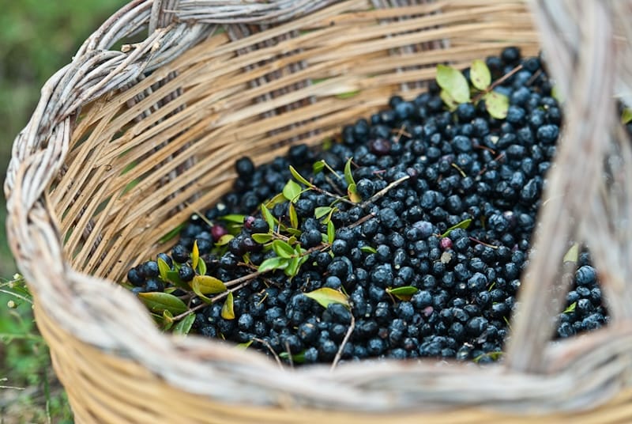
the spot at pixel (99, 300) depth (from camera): 20 in
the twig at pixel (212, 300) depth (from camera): 25 in
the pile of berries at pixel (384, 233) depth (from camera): 26 in
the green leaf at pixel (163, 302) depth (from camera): 25 in
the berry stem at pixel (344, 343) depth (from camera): 23 in
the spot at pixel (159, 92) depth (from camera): 28 in
